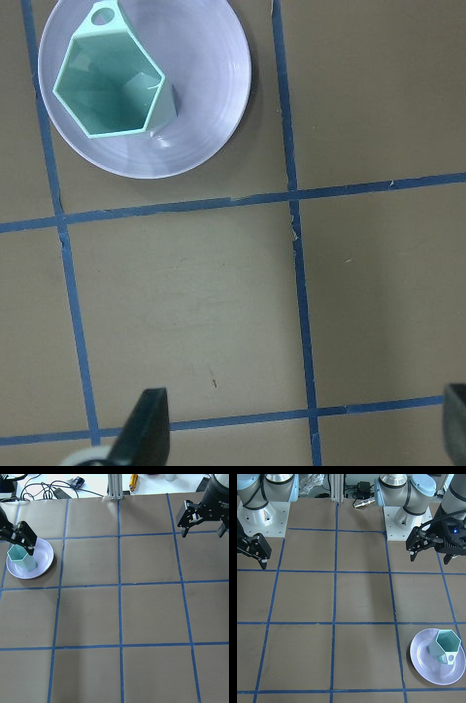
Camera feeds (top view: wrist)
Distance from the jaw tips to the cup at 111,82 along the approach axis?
0.286m from the fingertips.

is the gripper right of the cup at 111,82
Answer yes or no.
yes

